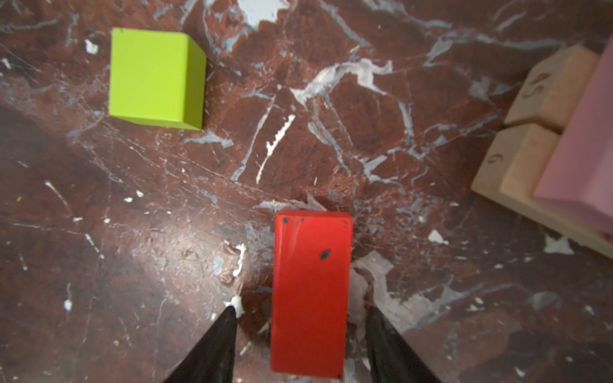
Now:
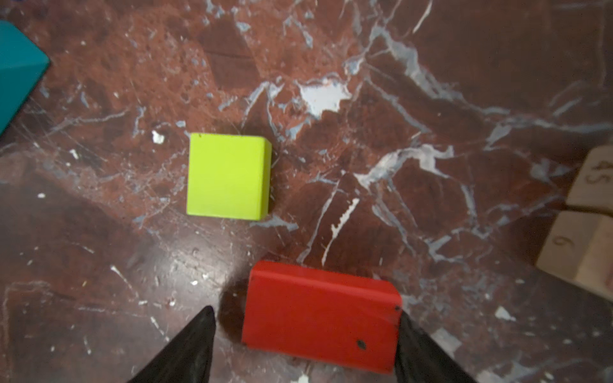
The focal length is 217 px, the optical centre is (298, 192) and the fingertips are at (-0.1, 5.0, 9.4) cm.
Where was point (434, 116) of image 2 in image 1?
[374, 29]
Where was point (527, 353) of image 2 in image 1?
[458, 277]
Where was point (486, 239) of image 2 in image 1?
[422, 159]
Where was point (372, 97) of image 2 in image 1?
[311, 7]
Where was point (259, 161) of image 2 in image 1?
[182, 59]
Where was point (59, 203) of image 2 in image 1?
out of view
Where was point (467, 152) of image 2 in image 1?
[406, 67]
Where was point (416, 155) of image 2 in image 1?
[354, 70]
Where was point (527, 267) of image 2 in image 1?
[462, 190]
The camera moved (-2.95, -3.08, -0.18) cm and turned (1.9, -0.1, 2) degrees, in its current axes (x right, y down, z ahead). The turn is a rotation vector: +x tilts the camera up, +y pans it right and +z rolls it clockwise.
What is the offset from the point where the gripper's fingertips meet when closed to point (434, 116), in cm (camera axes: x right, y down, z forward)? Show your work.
In image 1: (374, 29)
Lens distortion: small
Without the rotation = (374, 29) rotated by (-1.9, 0.1, -2) degrees = (367, 37)
Disparity in y = 37 - 116 = -79 px
Pixels from centre = 37 - 192 = -155 px
Depth = (focal length * move down - pixels from centre * move ahead) / disparity = (217 * (-3.08) - (-155) * (-0.18)) / (-79) = (-668.36 - 27.9) / (-79) = -696.26 / (-79) = 8.8 cm
Right of the camera ≈ 5.5 cm
Down from the camera ≈ -2.9 cm
Offset = (right, down, depth) - fingertips = (5.5, -2.9, 8.8) - (-0.1, 5.0, 9.4) = (5.6, -7.9, -0.6) cm
Between the fingers? no
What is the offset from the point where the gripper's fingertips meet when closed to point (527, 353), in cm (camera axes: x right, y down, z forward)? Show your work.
In image 1: (458, 277)
Lens distortion: small
Without the rotation = (458, 277) rotated by (-1.9, 0.1, -2) degrees = (464, 280)
Disparity in y = 280 - 353 = -73 px
Pixels from centre = 280 - 192 = 88 px
Depth = (focal length * move down - pixels from centre * move ahead) / disparity = (217 * (-3.08) - 88 * (-0.18)) / (-73) = (-668.36 - (-15.84)) / (-73) = -652.52 / (-73) = 8.9 cm
Right of the camera ≈ 9.5 cm
Down from the camera ≈ 6.2 cm
Offset = (right, down, depth) - fingertips = (9.5, 6.2, 8.9) - (-0.1, 5.0, 9.4) = (9.6, 1.2, -0.5) cm
Between the fingers? no
